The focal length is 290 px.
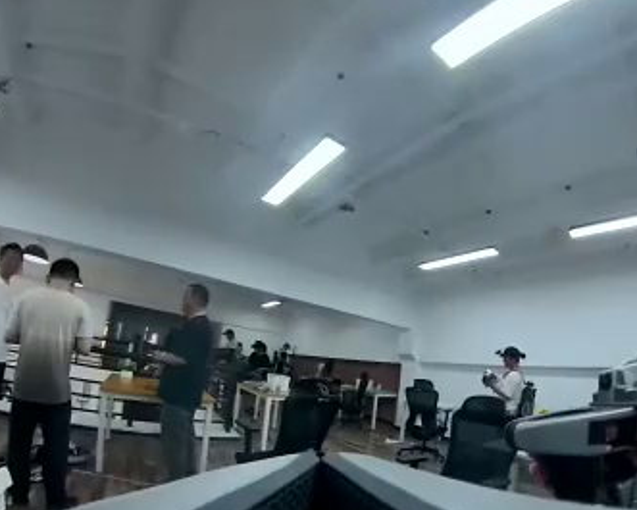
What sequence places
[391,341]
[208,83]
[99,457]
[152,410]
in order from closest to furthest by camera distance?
[99,457]
[208,83]
[152,410]
[391,341]

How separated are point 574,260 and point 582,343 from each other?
1328 millimetres

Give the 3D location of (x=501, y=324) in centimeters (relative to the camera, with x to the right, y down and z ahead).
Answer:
(318.1, 110.2, 443.2)

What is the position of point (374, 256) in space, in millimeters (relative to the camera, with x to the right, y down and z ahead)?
(1079, 23, 5616)

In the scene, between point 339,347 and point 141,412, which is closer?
point 141,412

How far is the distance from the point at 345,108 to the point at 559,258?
4068 millimetres

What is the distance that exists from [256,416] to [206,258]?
3.112 meters

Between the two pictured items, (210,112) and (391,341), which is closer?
(210,112)

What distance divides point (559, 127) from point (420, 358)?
15.288ft

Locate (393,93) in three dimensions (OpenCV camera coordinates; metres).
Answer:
(0.697, -1.566, 2.660)

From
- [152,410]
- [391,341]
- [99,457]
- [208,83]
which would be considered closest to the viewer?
[99,457]

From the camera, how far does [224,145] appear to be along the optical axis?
3.716m

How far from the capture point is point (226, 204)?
14.087ft

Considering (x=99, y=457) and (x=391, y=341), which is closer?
(x=99, y=457)

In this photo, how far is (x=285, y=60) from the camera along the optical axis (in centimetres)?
257.0

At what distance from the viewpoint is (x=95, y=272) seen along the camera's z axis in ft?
20.402

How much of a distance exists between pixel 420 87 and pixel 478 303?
156.07 inches

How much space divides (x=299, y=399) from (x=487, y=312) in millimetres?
4433

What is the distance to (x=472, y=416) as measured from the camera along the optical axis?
1566 millimetres

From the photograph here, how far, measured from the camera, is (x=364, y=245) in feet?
17.630

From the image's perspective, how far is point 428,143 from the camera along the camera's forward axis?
301.2 cm

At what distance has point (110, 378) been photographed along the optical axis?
7.908ft

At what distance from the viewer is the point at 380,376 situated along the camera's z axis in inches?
235.66
